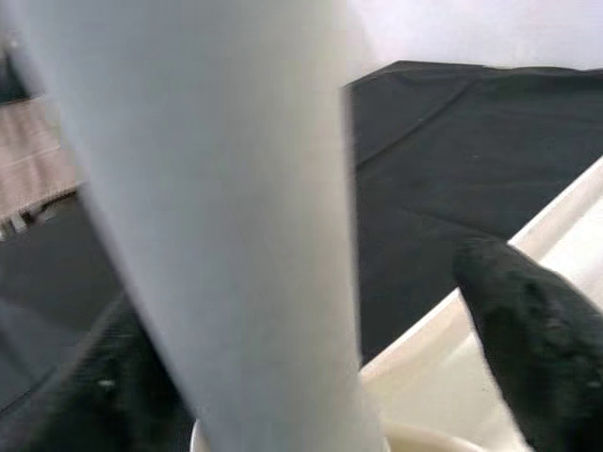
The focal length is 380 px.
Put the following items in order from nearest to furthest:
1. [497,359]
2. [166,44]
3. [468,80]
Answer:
[166,44]
[497,359]
[468,80]

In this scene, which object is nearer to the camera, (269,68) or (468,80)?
(269,68)

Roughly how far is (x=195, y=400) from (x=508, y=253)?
0.068 meters

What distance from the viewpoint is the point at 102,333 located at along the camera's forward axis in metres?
0.063

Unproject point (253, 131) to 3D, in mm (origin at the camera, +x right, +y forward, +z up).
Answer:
(-8, 60, 15)

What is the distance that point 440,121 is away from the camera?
472 millimetres

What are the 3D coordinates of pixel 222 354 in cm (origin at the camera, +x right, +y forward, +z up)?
(-1.3, 6.0, -2.1)

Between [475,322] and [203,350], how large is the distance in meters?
0.056

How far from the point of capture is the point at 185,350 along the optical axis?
0.201 feet

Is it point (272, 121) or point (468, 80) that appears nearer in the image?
point (272, 121)

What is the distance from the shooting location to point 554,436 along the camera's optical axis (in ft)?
0.204

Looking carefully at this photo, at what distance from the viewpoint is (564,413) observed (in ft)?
0.197

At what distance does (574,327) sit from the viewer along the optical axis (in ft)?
0.197

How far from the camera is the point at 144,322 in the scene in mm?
65

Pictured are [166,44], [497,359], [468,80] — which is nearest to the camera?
[166,44]

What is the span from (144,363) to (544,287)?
0.229 ft

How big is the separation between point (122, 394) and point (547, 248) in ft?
0.856

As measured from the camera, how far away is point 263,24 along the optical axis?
60mm

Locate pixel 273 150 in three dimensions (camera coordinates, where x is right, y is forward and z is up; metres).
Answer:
(-0.005, 0.063, 0.012)

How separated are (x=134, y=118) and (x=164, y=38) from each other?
1.2 centimetres

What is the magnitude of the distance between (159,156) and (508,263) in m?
0.069

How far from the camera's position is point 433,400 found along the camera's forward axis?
0.171 meters
